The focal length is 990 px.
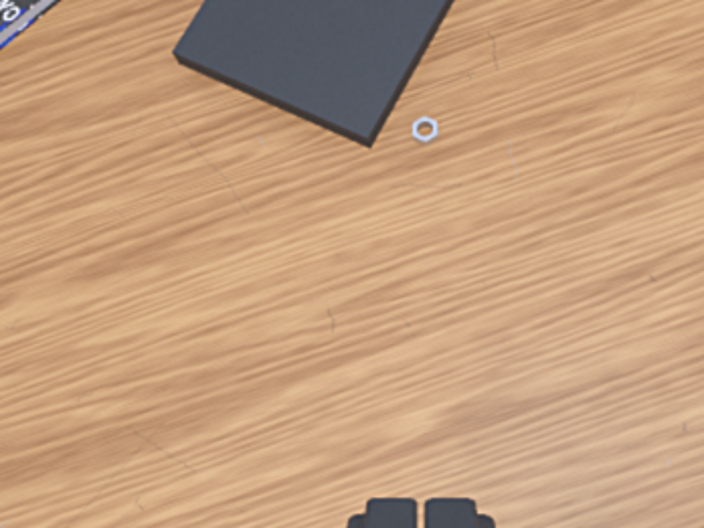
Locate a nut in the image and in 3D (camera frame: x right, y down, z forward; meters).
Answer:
(425, 124), at (0.030, -0.056, 0.398)

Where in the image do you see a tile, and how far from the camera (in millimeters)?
[324, 13], 411 millimeters

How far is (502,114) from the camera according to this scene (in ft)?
1.302

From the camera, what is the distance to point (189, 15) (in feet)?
1.417

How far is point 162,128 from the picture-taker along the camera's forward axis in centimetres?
41.6

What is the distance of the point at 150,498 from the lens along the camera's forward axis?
0.367m

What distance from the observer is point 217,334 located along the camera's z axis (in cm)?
38.4

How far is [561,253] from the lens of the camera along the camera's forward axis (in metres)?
0.375
